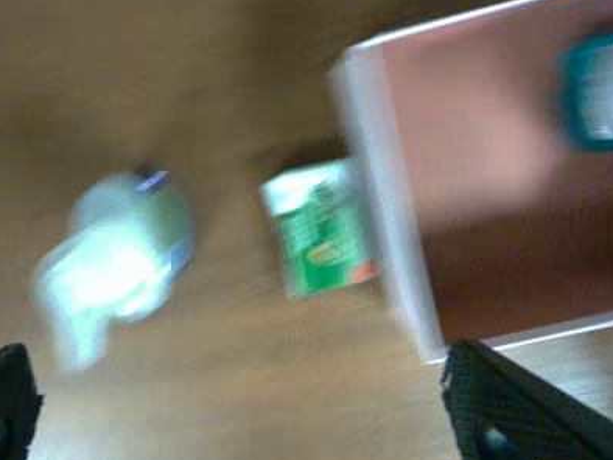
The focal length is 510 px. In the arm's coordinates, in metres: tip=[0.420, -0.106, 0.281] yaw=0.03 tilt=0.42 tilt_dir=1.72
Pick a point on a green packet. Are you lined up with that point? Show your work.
Green packet: at (319, 229)
Going straight down, the gripper lands at: (267, 219)
Offset right in the image ≈ 0.038 m
Offset up in the image ≈ -0.004 m
Image right, in the arm's axes = (cos(yaw), sin(yaw)) = (cos(0.03), sin(0.03)) = (1.000, 0.030)
Image up, in the arm's axes = (-sin(yaw), cos(yaw)) = (-0.030, 1.000)
Move = offset right · image right + offset up · image up = 0.038 · (1.000, 0.030) + (-0.004) · (-0.030, 1.000) = (0.038, -0.003) m
Target = tip + move = (0.420, -0.106) + (0.038, -0.003) = (0.458, -0.109) m
Length of the move = √(0.038² + (-0.003)²) = 0.038 m
Lined up (within 0.02 m)? 0.038 ≥ 0.02, so no
